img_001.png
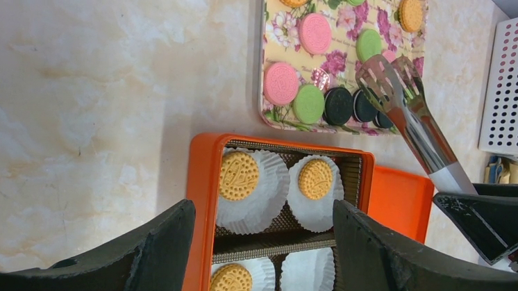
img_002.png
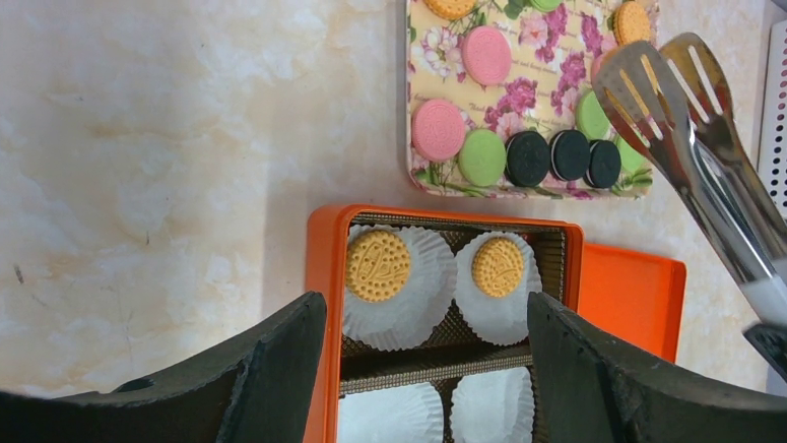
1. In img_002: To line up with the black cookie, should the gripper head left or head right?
right
